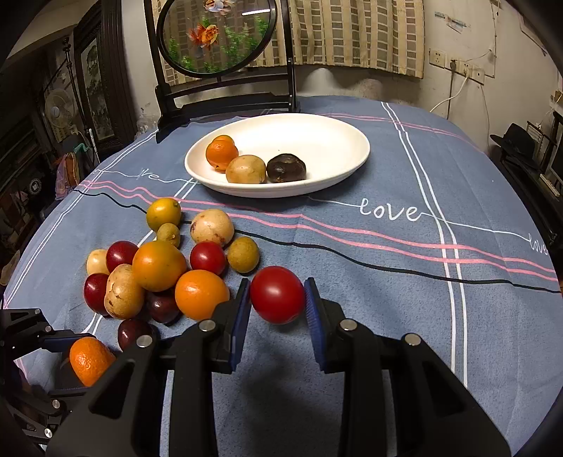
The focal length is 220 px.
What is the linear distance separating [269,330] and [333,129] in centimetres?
30.8

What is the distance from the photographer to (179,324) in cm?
14.3

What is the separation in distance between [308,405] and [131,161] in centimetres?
51.9

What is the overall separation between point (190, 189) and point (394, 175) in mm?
267

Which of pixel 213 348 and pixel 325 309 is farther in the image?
pixel 325 309

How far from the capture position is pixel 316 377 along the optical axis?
108 millimetres

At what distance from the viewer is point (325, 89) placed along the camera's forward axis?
0.90 meters

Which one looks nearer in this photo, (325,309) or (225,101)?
(325,309)

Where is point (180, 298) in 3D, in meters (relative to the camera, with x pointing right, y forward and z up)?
(-0.066, 0.130, -0.047)

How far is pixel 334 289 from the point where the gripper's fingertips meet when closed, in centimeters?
4.4

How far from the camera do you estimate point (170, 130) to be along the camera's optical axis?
1.604 ft

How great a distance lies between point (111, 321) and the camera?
0.463ft

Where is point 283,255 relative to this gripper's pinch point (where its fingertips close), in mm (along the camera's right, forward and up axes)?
(3, 50, 15)

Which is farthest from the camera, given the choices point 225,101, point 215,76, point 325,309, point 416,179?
point 225,101

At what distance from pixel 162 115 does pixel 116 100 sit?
1.16 meters

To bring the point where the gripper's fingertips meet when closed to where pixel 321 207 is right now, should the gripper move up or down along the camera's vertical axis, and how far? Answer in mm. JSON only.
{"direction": "up", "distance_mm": 59}

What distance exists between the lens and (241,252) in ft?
0.53

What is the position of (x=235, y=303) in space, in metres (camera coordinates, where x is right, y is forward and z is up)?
(-0.020, 0.096, -0.035)

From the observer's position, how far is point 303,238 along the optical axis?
18.5 centimetres

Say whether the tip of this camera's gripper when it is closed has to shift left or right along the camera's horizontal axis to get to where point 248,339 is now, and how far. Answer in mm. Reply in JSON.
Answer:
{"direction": "left", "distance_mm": 22}

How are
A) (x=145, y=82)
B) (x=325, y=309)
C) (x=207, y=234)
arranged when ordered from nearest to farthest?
(x=325, y=309) → (x=207, y=234) → (x=145, y=82)

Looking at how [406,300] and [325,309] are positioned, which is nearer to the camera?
[325,309]

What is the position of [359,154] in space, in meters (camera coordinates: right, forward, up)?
(0.101, 0.247, 0.094)

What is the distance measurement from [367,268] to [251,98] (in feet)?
1.48

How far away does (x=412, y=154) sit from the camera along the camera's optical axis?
27.0 cm

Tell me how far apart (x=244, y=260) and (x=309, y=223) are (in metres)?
0.07

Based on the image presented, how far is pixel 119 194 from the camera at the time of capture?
28.6 cm
